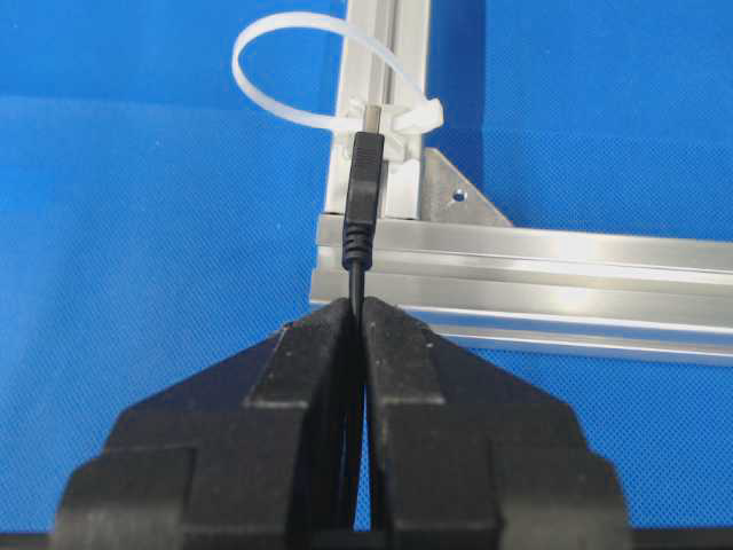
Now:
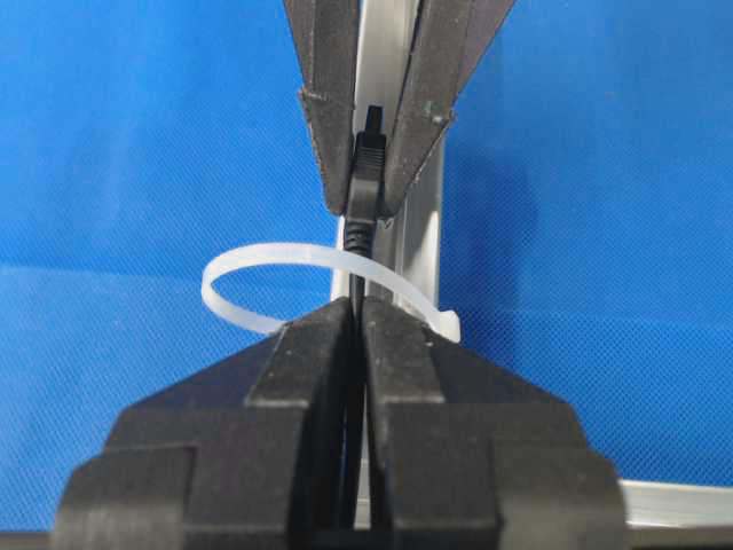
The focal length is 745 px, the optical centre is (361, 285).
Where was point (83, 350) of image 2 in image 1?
[128, 165]
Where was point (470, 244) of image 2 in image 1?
[456, 78]
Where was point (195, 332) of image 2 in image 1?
[222, 150]
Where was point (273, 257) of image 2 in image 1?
[288, 22]
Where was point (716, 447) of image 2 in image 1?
[663, 230]
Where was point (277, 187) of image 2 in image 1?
[289, 36]
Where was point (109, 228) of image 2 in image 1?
[145, 71]
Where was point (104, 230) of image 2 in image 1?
[142, 73]
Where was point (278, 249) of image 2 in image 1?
[292, 16]
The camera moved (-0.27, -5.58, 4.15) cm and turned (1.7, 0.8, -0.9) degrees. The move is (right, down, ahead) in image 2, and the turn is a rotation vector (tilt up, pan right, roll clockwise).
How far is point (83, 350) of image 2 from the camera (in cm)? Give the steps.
Same point in image 1: (128, 165)
Lens distortion: small
Without the rotation = (128, 165) rotated by (-1.7, -0.8, 0.9) degrees = (119, 183)
Shift in y = 183 - 350 = -167 px
Pixels from centre = 183 - 285 = -102 px
Depth = (focal length * move down - pixels from centre * move ahead) / shift = (745 * (-5.58) - (-102) * 4.15) / (-167) = (-4157.1 - (-423.3)) / (-167) = -3733.8 / (-167) = 22.4 cm
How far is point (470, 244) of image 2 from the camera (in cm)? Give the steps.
Same point in image 1: (456, 78)
Lens distortion: small
Without the rotation = (456, 78) rotated by (-1.7, -0.8, 0.9) degrees = (448, 103)
Shift in y = 103 - 244 = -141 px
Pixels from centre = 103 - 285 = -182 px
Depth = (focal length * move down - pixels from centre * move ahead) / shift = (745 * (-5.58) - (-182) * 4.15) / (-141) = (-4157.1 - (-755.3)) / (-141) = -3401.8 / (-141) = 24.1 cm
